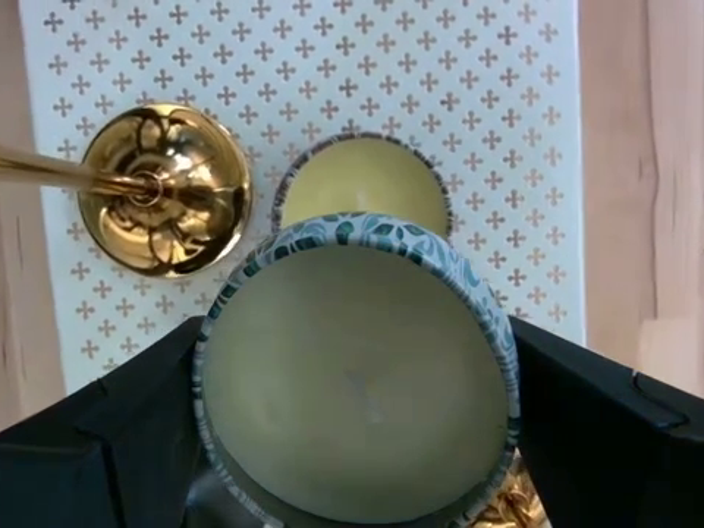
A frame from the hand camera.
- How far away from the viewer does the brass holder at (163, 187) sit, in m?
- 0.166 m.
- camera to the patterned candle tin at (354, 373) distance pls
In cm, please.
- 8.9 cm.
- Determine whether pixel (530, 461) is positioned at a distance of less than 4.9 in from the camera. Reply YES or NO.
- YES.
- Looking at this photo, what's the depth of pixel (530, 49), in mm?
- 191 mm.
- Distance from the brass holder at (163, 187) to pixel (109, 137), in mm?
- 30 mm.
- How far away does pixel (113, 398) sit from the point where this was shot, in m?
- 0.066 m.
